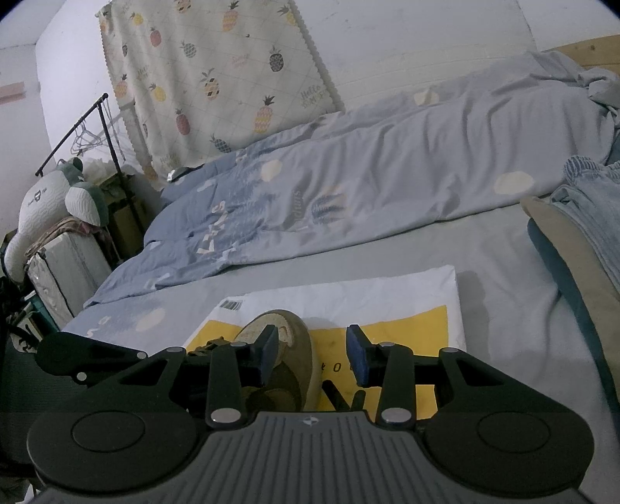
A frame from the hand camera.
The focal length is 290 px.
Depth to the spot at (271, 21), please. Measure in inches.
approximately 37.7 in
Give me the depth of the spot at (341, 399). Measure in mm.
approximately 230 mm
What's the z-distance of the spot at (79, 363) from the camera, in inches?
approximately 5.3 in
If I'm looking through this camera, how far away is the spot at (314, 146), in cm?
approximately 81.3 cm
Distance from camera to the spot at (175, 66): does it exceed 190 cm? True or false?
false
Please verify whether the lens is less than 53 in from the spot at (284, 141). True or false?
true
